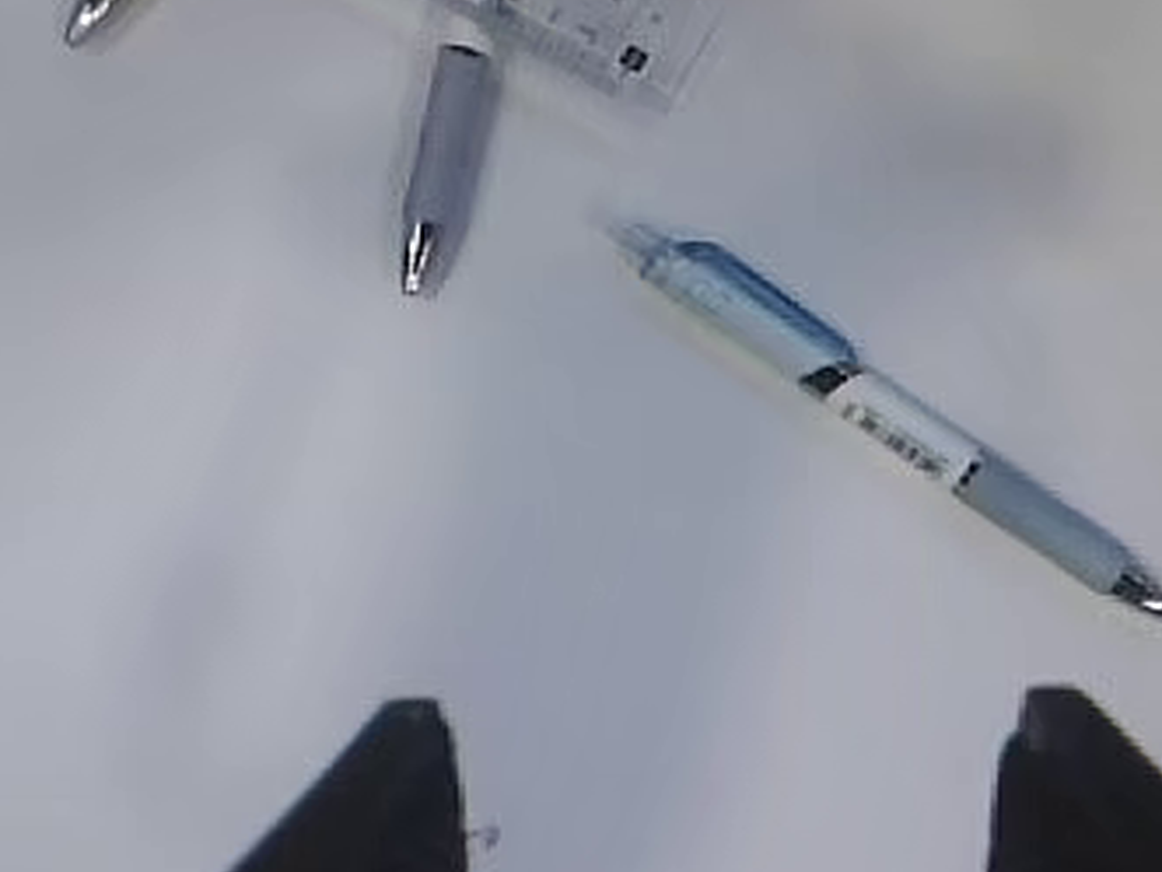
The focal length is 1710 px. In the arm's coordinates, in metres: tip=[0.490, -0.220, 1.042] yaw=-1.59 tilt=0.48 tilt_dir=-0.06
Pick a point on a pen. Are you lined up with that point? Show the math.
Pen: at (691, 271)
Spot straight below the gripper: (668, 560)
Gap right in the image ≈ 0.005 m
Gap up in the image ≈ 0.063 m
Image right, in the arm's axes = (cos(yaw), sin(yaw)) = (cos(-1.59), sin(-1.59)) = (-0.019, -1.000)
Image up, in the arm's axes = (-sin(yaw), cos(yaw)) = (1.000, -0.019)
Move = gap right · image right + gap up · image up = 0.005 · (-0.019, -1.000) + 0.063 · (1.000, -0.019) = (0.063, -0.006) m
Goal = tip + move = (0.490, -0.220) + (0.063, -0.006) = (0.553, -0.226) m
Length of the move = √(0.063² + (-0.006)²) = 0.063 m
Lined up (within 0.02 m)? 0.063 ≥ 0.02, so no
